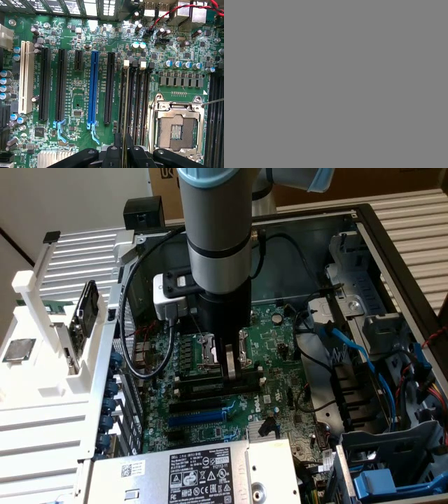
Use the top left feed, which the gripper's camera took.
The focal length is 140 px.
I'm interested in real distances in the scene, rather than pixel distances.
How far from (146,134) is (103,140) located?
5.9 cm

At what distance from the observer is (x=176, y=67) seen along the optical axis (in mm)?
184

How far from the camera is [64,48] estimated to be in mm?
178

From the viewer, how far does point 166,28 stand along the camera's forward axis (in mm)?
185

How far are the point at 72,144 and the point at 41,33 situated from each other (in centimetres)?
15.0

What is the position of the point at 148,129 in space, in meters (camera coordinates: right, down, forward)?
(0.049, 0.059, 0.186)

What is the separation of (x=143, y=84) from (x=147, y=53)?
1.66 inches

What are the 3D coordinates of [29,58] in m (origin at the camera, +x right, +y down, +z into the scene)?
(-0.098, -0.032, 0.162)

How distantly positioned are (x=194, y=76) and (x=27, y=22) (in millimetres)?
233

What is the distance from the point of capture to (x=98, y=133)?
184 millimetres

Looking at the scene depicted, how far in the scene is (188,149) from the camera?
0.615ft

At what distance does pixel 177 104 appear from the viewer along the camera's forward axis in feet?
0.615

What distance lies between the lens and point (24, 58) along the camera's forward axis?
0.161 meters

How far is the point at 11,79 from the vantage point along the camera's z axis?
0.570 feet

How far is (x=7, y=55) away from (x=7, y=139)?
0.351 ft

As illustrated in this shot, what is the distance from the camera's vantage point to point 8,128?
0.168 meters

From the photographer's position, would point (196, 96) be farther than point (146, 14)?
Yes

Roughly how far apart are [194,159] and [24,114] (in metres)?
0.235

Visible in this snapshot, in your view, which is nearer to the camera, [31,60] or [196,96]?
[31,60]

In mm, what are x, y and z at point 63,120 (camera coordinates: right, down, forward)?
(-62, 45, 177)

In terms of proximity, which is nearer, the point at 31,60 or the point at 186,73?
the point at 31,60
